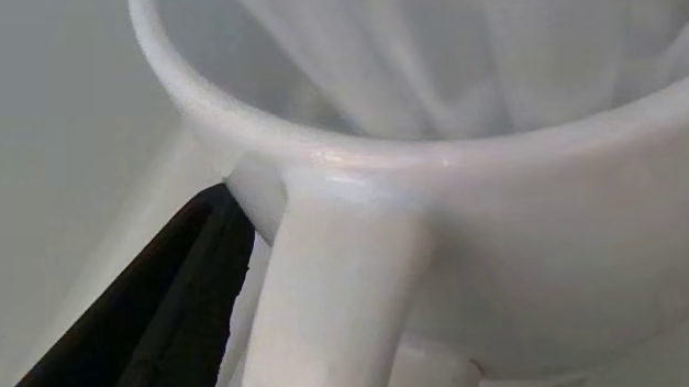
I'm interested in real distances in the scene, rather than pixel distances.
**Question:** how far is it the spot at pixel (x=35, y=265) to the spot at pixel (x=90, y=167)
**Answer:** 30 millimeters

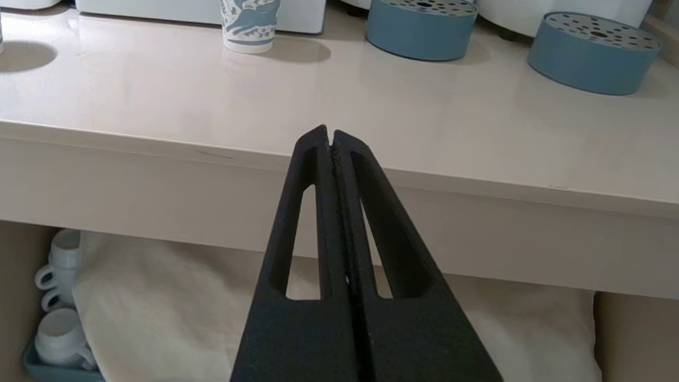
**Question:** how far is it the spot at pixel (x=562, y=65) to the white cloth at pixel (x=223, y=316)
**Answer:** 498 millimeters

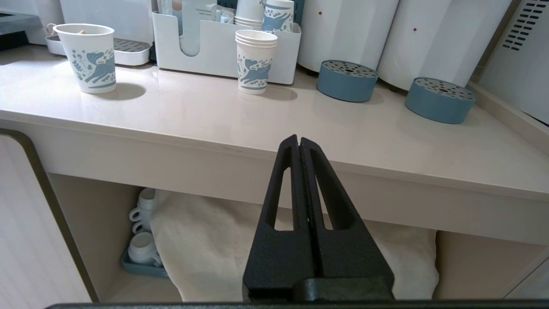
**Question:** how far is it the bench at pixel (x=266, y=124) to the spot at pixel (x=242, y=169)
**Answer:** 82 millimeters

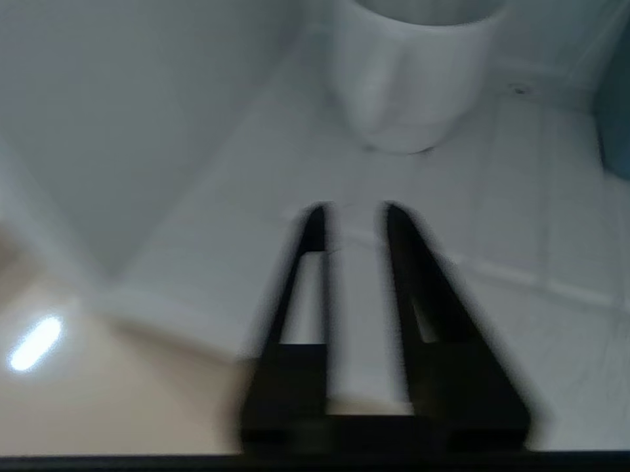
**Question:** how far is it the spot at pixel (x=102, y=165) to the spot at pixel (x=371, y=231)
**Answer:** 114 millimeters

